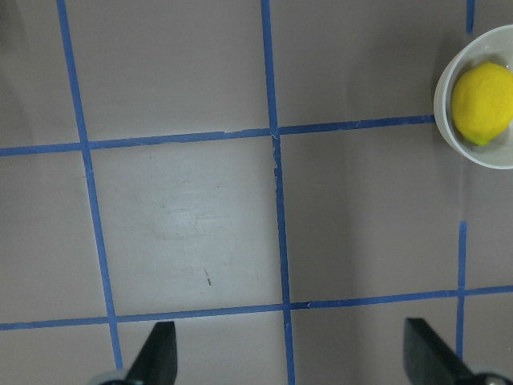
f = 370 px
[INFO] gripper tip distance to the lemon @ x=481, y=105: 36.9 cm.
[INFO] the bowl @ x=445, y=120 left-right offset: Right 18.4 cm.
[INFO] range to the bowl @ x=445, y=120: 39.6 cm.
[INFO] the bowl @ x=445, y=120 vertical misalignment, end effector frame: Up 10.8 cm.
